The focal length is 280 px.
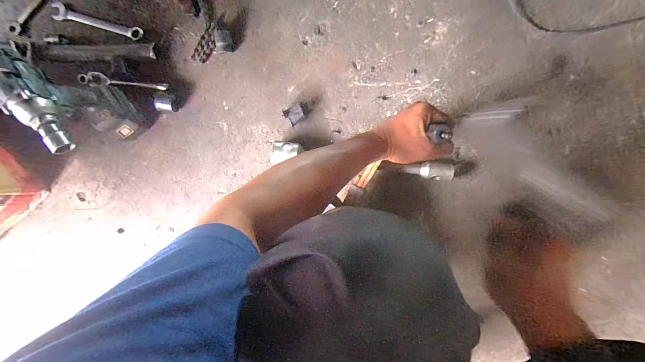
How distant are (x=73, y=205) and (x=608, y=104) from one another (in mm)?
1310

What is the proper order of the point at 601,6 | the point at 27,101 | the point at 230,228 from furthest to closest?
1. the point at 601,6
2. the point at 27,101
3. the point at 230,228

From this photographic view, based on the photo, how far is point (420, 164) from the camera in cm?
61.4

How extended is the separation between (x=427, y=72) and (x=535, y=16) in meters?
0.25

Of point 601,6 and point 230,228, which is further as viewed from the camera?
point 601,6

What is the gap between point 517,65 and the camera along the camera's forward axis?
0.62 meters

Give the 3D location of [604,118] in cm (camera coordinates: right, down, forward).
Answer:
(62.5, -13.8, 61.7)

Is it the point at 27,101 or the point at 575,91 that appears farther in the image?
the point at 575,91

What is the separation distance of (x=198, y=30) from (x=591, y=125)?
916 millimetres

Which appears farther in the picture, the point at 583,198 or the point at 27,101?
the point at 583,198

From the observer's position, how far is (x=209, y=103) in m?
0.67

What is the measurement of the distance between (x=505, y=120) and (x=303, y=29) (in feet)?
1.67

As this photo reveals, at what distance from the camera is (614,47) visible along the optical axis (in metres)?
0.60

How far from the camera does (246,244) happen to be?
0.26 meters

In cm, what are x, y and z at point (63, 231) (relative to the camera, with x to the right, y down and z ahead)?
(-68.6, 13.3, 73.7)

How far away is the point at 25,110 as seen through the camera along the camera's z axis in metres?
0.47

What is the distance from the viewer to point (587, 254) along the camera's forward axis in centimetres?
64.5

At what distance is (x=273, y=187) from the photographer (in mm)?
315

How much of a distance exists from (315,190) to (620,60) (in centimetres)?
75.1

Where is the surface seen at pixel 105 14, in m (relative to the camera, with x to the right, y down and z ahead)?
(-0.521, -0.400, 0.666)

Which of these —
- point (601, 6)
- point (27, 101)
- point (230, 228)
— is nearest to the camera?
point (230, 228)

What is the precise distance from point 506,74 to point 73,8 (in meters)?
1.05

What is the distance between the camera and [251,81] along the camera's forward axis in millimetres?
653
